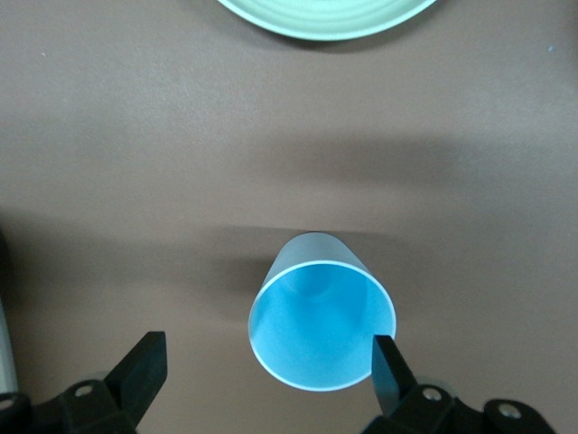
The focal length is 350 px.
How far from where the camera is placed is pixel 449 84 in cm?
22.7

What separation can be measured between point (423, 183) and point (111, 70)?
0.222 m

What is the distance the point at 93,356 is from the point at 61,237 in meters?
0.102

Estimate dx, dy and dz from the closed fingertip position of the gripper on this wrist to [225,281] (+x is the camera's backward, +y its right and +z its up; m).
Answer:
(-0.100, -0.040, 0.016)

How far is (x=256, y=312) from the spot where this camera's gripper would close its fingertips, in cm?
2.8

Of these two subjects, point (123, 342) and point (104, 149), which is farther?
point (123, 342)

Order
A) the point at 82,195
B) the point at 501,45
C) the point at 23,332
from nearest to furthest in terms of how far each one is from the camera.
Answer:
the point at 501,45 < the point at 82,195 < the point at 23,332

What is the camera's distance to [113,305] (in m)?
0.270

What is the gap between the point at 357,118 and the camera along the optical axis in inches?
9.16

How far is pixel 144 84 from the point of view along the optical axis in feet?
0.748

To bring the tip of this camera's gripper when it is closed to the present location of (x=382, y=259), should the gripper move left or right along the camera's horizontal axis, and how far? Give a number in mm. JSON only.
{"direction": "right", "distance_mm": 77}

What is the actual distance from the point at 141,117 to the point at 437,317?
0.261 metres

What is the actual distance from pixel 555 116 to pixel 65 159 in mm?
334

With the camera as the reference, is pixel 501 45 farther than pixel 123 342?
No

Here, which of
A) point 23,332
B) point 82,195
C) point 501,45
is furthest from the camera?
point 23,332

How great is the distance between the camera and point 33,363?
0.933ft

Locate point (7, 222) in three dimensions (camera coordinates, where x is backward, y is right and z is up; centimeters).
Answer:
(-25.3, -20.7, -0.1)

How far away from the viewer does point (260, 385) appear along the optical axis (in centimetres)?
28.8

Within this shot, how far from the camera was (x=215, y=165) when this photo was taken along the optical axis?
24.1cm

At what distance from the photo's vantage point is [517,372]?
0.930 ft

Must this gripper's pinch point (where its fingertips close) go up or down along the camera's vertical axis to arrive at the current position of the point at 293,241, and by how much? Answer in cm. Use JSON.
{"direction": "up", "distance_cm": 4.8}

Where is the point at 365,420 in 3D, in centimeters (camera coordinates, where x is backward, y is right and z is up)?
(-29.8, 6.3, -17.1)

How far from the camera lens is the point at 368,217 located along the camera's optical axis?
25.0cm

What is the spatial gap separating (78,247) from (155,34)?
0.524ft

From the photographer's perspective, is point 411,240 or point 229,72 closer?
point 229,72

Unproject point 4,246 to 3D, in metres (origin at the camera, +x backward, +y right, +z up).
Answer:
(-0.258, -0.213, -0.019)

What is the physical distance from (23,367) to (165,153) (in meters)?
0.218
